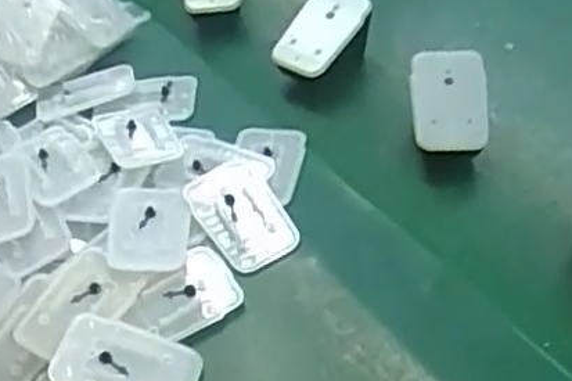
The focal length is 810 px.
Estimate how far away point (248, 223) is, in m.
0.466
